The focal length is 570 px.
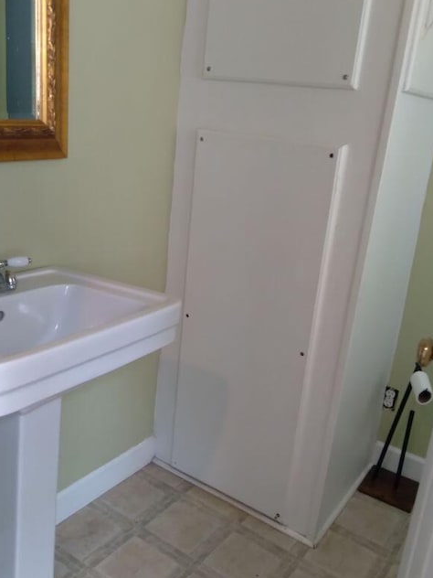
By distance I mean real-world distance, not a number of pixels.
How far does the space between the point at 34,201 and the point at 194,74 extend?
26.8 inches

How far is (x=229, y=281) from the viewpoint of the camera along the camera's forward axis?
182 cm

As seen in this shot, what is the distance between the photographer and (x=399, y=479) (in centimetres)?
222

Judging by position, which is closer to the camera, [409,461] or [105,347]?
[105,347]

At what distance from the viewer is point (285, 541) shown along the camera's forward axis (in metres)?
1.86

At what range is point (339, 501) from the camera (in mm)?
2025

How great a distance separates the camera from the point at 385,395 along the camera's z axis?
7.26 ft

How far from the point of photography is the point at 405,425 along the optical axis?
225 centimetres

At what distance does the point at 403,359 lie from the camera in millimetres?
2191

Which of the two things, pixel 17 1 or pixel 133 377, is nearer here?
pixel 17 1

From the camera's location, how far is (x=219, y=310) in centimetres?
187

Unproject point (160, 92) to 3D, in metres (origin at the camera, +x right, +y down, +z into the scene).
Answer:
(-0.18, -0.61, 1.77)

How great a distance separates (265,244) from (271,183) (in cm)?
18

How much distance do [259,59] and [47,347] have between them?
107 cm

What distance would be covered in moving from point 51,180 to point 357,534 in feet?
4.92

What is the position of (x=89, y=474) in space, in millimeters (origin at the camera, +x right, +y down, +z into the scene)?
(-424, 618, 1906)

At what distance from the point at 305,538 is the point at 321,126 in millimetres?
1287

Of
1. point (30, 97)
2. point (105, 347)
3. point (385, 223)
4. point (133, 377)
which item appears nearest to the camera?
point (105, 347)

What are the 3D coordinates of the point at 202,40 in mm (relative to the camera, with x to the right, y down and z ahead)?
(-44, -762, 1749)

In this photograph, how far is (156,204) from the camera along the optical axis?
1.88 metres

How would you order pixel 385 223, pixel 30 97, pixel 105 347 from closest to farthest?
pixel 105 347 → pixel 30 97 → pixel 385 223

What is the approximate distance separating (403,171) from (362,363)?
1.99ft

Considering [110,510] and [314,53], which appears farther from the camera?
[110,510]
